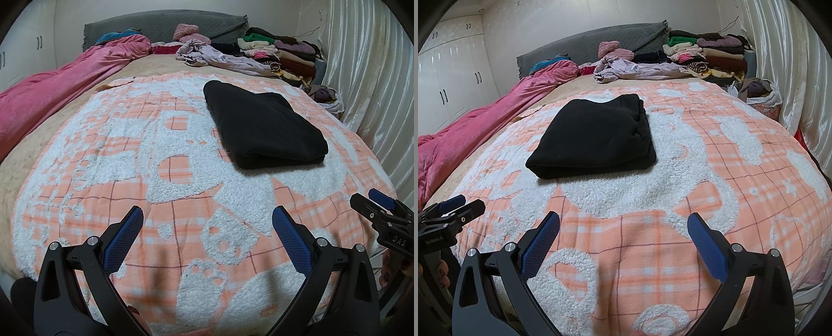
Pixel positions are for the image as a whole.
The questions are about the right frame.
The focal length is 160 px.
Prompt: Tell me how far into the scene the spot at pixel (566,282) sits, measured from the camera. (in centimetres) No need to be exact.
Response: 13 centimetres

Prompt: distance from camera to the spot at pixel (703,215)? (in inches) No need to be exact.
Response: 6 inches

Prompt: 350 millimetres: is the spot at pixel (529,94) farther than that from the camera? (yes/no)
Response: yes

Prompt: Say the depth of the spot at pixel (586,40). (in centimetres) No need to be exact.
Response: 153 centimetres

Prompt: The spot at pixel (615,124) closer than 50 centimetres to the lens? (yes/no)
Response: yes

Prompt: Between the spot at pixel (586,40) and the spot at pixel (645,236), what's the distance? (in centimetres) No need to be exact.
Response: 229 centimetres

